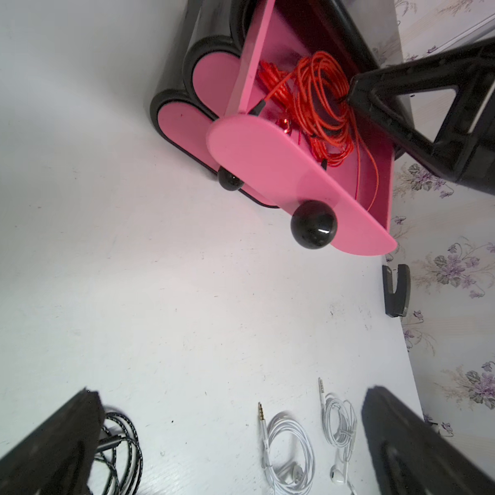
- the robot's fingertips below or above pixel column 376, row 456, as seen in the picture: Above.
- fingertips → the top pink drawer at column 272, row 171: 11.9 centimeters.
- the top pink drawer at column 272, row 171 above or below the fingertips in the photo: Above.
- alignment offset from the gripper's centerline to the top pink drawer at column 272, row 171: 2.3 centimeters to the right, 5.0 centimeters up.
